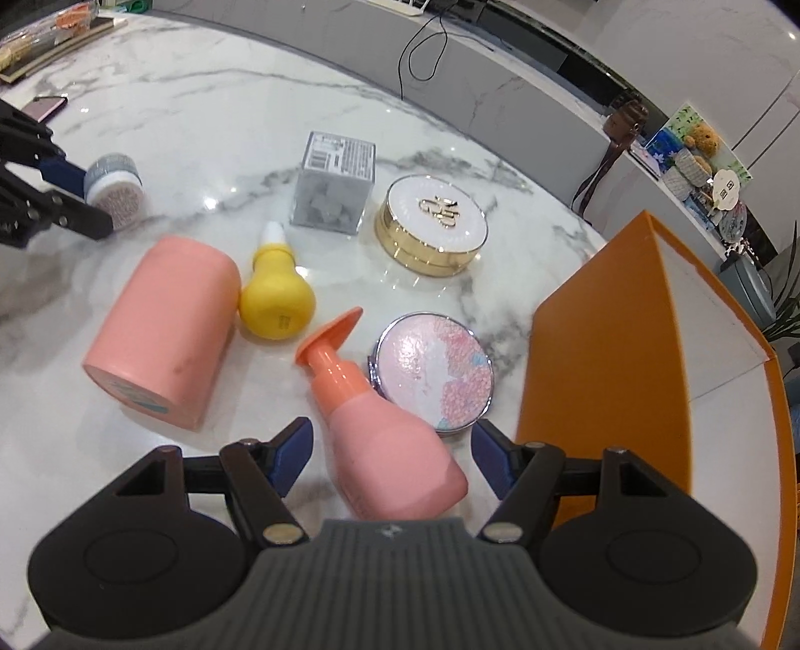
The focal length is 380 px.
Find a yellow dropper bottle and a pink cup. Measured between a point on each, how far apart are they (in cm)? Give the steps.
Yellow dropper bottle: at (275, 295), depth ≈ 16.6 cm
Pink cup: at (163, 328), depth ≈ 12.4 cm
Difference in the image plane ≈ 3.7 cm
Depth difference = 16.6 - 12.4 = 4.2 cm
Total distance = √(difference in the image plane² + depth difference²) = √(3.7² + 4.2²) = 5.6 cm
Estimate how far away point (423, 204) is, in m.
0.237
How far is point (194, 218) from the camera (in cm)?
21.0
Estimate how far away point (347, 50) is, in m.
1.108
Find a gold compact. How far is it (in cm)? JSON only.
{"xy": [432, 225], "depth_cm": 23.1}
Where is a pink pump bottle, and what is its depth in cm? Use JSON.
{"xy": [385, 440], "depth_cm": 14.5}
